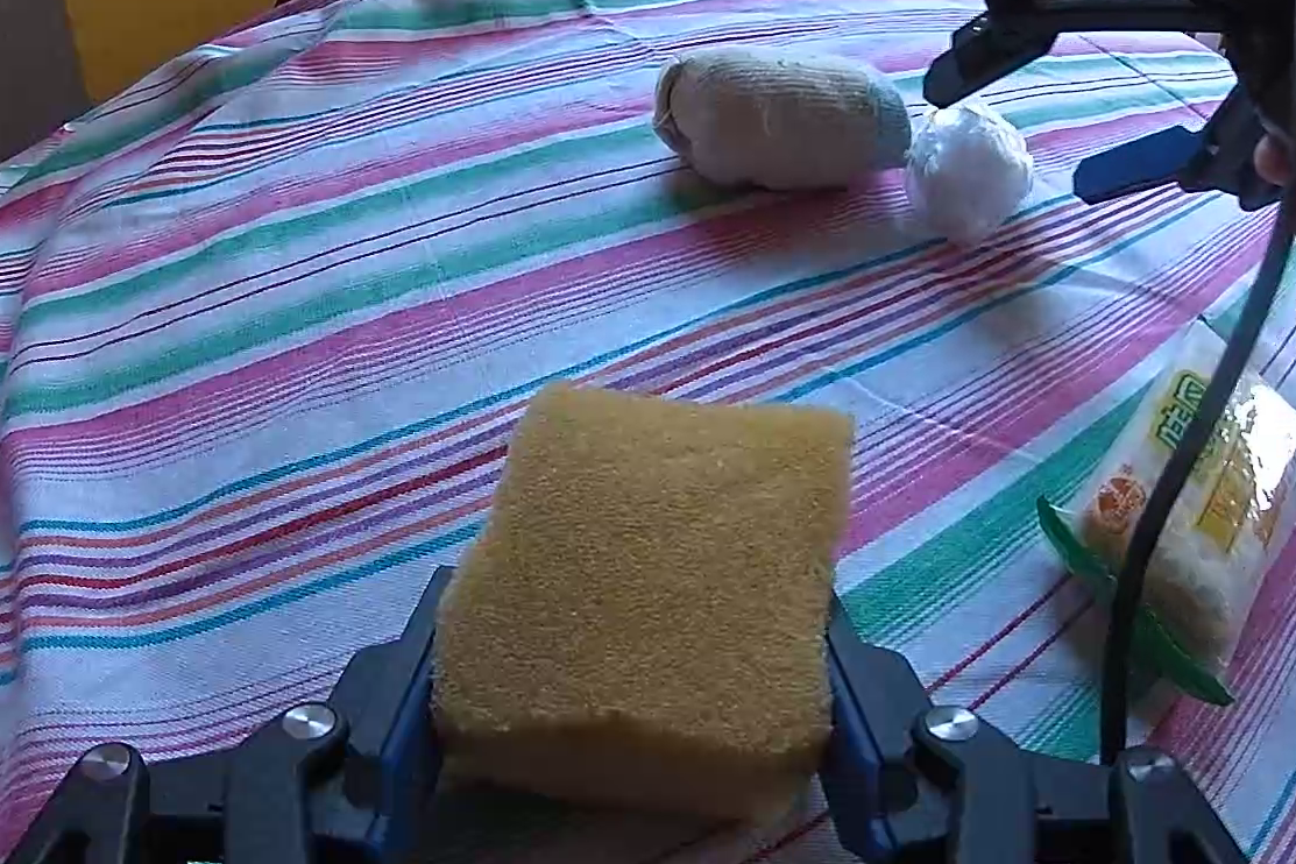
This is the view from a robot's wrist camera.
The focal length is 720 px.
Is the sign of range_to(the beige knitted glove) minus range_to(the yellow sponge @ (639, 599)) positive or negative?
positive
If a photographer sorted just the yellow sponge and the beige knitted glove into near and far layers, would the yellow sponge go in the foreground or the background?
the foreground
